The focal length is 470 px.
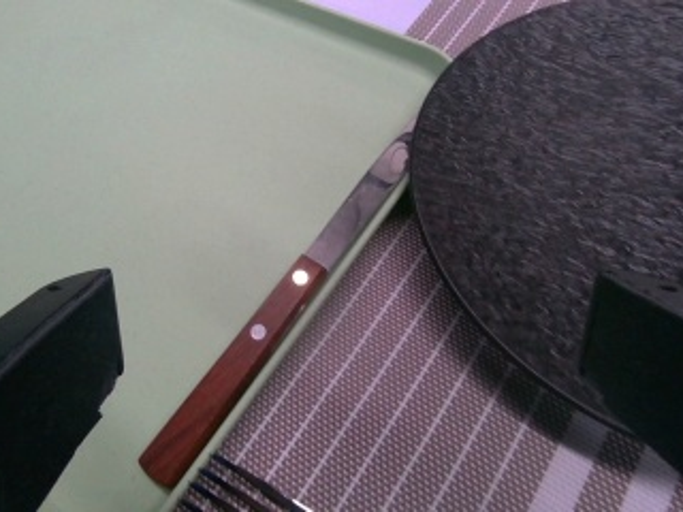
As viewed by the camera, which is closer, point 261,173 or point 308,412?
point 308,412

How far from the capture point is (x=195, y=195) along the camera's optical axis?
0.720ft

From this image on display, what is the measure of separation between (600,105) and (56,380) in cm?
23.3

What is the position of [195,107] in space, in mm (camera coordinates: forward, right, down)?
(245, -79, -80)

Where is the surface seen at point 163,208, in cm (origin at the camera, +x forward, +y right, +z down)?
(21.7, -8.6, -2.3)

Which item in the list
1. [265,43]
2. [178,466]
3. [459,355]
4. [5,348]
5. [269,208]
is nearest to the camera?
[5,348]

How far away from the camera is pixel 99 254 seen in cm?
20.7

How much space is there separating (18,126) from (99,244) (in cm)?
10.2

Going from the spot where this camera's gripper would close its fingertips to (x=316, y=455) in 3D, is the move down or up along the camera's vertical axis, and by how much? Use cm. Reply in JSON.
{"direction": "down", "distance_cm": 6.5}

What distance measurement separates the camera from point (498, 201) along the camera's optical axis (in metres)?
0.19

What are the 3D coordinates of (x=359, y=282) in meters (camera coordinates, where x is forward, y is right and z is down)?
(0.197, 0.007, 0.011)

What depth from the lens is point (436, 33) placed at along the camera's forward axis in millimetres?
261

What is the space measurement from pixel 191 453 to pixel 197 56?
215 mm

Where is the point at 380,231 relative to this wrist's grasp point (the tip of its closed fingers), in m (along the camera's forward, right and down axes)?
(0.094, 0.017, -0.017)

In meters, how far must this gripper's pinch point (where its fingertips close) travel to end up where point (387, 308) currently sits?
0.08

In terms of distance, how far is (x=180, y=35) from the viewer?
27.2 cm

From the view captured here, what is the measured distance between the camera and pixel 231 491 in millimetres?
160

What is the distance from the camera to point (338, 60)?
25.4 cm

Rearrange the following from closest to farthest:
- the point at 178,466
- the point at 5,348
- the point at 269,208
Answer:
the point at 5,348 < the point at 178,466 < the point at 269,208

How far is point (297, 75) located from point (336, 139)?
5.0cm

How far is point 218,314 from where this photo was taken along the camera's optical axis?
0.629ft

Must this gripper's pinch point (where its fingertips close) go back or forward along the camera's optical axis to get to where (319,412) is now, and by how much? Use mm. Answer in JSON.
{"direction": "forward", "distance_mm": 60}

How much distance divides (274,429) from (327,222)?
0.283ft

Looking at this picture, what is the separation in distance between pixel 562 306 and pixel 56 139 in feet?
0.84

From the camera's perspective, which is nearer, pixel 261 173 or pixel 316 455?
pixel 316 455

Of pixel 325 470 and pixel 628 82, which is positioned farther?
pixel 628 82

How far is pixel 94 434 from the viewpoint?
0.17m
